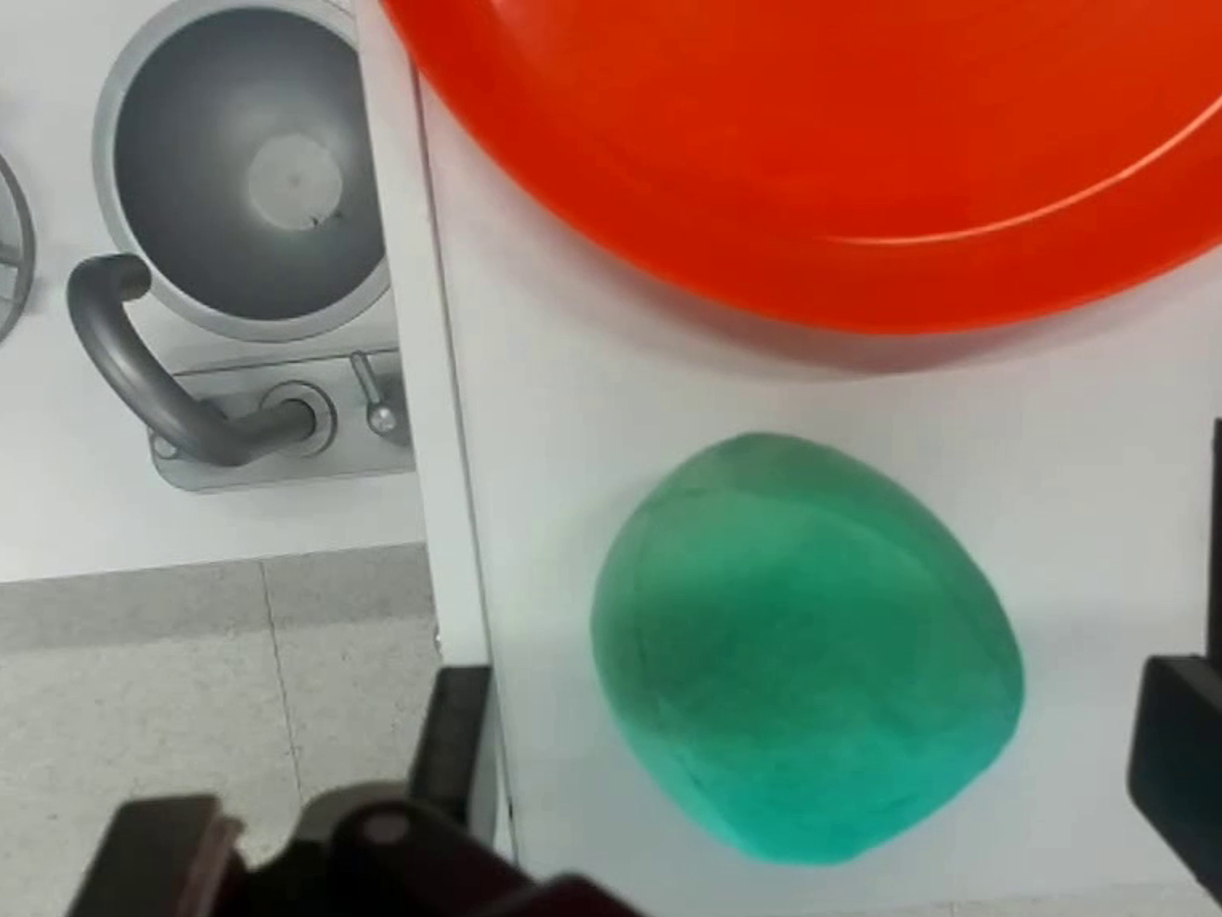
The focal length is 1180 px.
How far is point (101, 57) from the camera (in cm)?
55.4
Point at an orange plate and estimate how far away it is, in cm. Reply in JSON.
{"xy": [883, 166], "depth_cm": 19.5}
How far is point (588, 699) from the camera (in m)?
0.22
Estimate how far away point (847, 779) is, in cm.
16.8
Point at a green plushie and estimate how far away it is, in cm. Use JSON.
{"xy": [805, 639], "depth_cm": 16.2}
